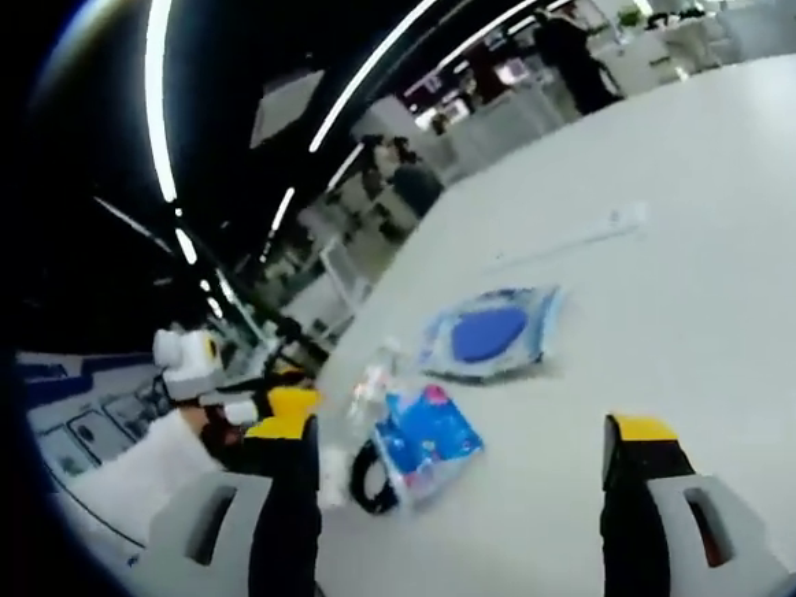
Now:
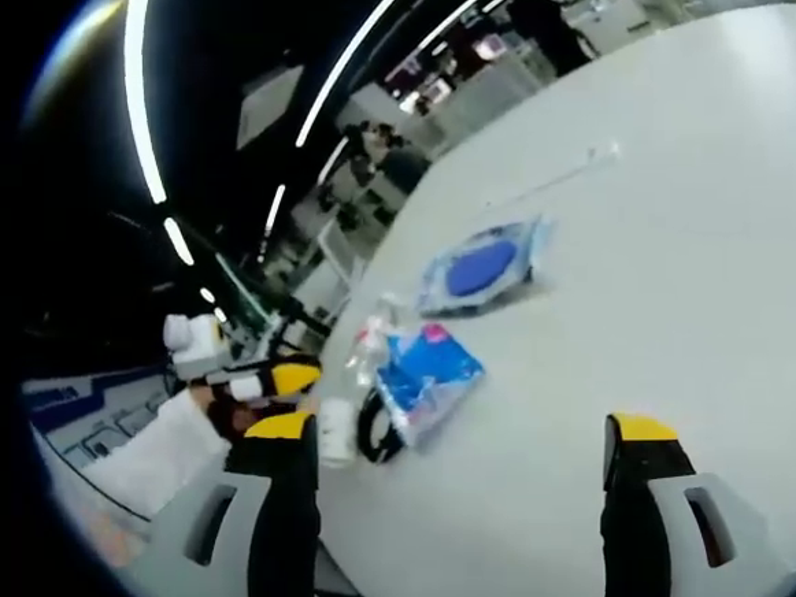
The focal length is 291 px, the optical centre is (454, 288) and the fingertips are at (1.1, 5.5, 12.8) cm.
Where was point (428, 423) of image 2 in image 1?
[425, 492]
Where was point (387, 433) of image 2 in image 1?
[382, 489]
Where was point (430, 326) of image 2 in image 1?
[432, 387]
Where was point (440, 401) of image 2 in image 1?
[438, 474]
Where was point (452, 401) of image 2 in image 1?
[450, 477]
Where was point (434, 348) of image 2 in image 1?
[435, 412]
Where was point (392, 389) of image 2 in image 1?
[389, 446]
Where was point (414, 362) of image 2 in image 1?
[413, 423]
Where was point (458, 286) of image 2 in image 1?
[463, 351]
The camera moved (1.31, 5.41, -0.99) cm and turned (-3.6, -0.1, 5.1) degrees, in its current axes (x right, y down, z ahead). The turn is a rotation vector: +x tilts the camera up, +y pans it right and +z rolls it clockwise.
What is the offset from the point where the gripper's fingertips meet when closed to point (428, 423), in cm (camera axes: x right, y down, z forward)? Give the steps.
Match in image 1: (425, 492)
Lens distortion: too large to triangulate
Depth by eye ≈ 25.0 cm
Right of the camera ≈ -2.4 cm
Down from the camera ≈ 12.6 cm
Offset = (right, down, depth) - fingertips = (-2.4, 12.6, 25.0) - (1.1, 5.5, 12.8) = (-3.5, 7.1, 12.2) cm
Between the fingers? no
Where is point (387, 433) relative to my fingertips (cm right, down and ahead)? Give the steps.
Match in image 1: (382, 489)
Lens distortion: too large to triangulate
Depth by eye ≈ 28.0 cm
Right of the camera ≈ -7.2 cm
Down from the camera ≈ 15.7 cm
Offset = (right, down, depth) - fingertips = (-7.2, 15.7, 28.0) - (1.1, 5.5, 12.8) = (-8.3, 10.2, 15.2) cm
Between the fingers? no
